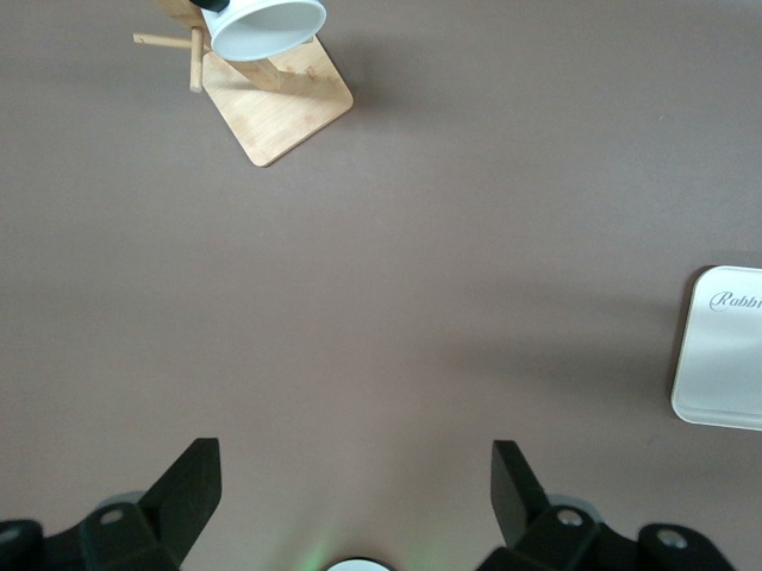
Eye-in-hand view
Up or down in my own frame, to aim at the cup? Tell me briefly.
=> Up in the wrist-cam view.
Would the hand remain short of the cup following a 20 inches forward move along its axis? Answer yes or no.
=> No
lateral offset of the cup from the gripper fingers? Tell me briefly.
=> Something like 4.0 inches left.
